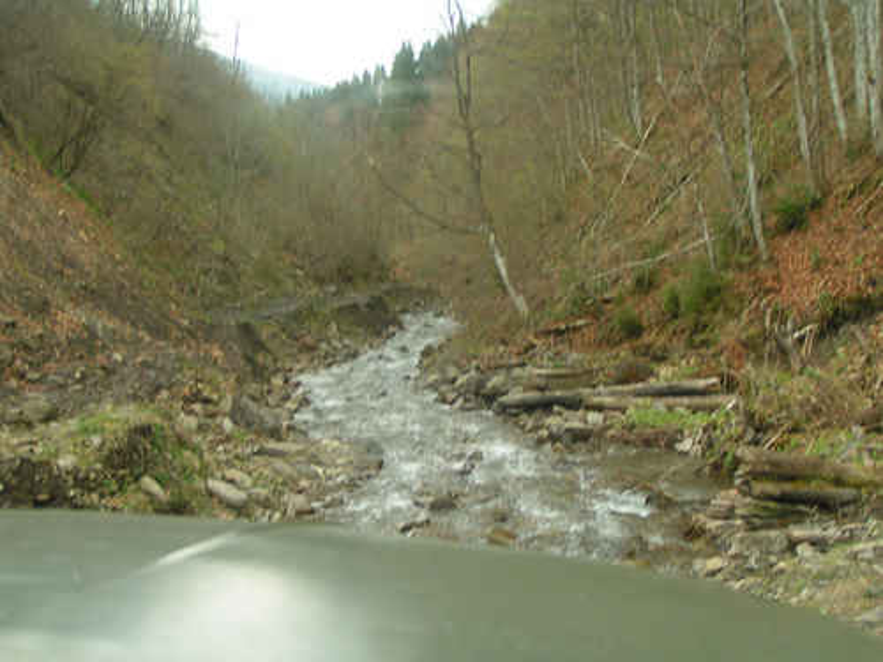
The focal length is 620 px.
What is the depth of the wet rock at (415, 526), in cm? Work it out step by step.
Edge pixels: (399, 531), (430, 520)
Physical size ~ 31.2 cm
Apparent size = sqrt((430 - 399)**2 + (531 - 520)**2) = 33 px
Distance from the camera = focal length * physical size / apparent size = 620 * 31.2 / 33 = 586.2 cm
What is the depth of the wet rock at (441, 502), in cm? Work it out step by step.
Edge pixels: (428, 505), (457, 499)
Physical size ~ 30.9 cm
Apparent size = sqrt((457 - 428)**2 + (505 - 499)**2) = 30 px
Distance from the camera = focal length * physical size / apparent size = 620 * 30.9 / 30 = 638.6 cm
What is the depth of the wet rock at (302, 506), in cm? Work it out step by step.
Edge pixels: (285, 508), (315, 508)
Physical size ~ 31.3 cm
Apparent size = 315 - 285 = 30 px
Distance from the camera = focal length * physical size / apparent size = 620 * 31.3 / 30 = 646.9 cm
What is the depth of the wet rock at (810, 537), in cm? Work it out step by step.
Edge pixels: (786, 534), (834, 538)
Physical size ~ 33.1 cm
Apparent size = sqrt((834 - 786)**2 + (538 - 534)**2) = 48 px
Distance from the camera = focal length * physical size / apparent size = 620 * 33.1 / 48 = 427.5 cm
